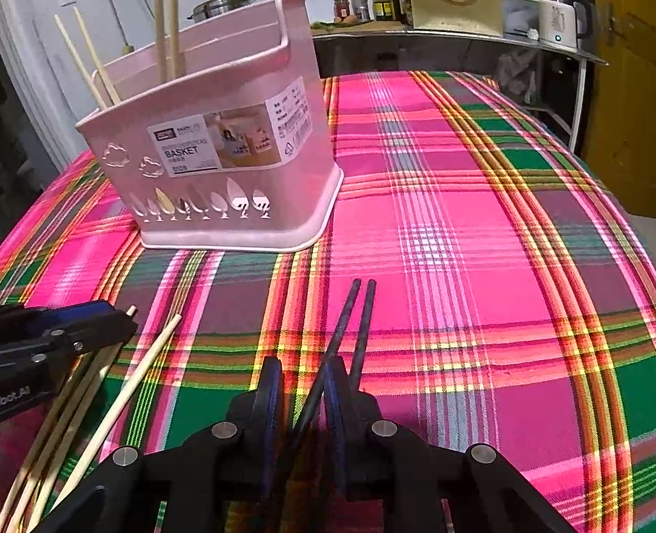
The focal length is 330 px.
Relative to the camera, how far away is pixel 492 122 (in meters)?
0.277

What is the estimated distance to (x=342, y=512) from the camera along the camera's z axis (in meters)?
0.090

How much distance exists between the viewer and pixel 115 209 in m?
0.277

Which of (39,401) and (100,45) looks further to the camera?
(100,45)

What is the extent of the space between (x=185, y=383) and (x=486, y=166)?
0.244m

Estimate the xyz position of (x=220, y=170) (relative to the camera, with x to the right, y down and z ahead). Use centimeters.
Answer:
(-5.5, -5.1, 15.7)

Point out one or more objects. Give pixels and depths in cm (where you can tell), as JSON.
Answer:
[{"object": "white kettle", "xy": [561, 17]}, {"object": "yellow door", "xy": [645, 64]}, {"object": "plaid tablecloth", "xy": [487, 249], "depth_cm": 16.3}]

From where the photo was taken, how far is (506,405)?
0.107 metres

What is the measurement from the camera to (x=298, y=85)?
0.483ft

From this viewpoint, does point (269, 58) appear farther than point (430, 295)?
No

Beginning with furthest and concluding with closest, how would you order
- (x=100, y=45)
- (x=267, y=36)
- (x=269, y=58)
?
(x=100, y=45) > (x=267, y=36) > (x=269, y=58)

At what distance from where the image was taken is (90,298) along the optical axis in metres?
0.190

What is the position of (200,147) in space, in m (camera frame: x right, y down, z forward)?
(-0.063, -0.062, 0.148)

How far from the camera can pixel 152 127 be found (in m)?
0.141

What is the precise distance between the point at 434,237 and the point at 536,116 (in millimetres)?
1440

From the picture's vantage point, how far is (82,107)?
81.7 centimetres

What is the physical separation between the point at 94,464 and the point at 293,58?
8.90 inches

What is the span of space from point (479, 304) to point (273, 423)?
108 mm
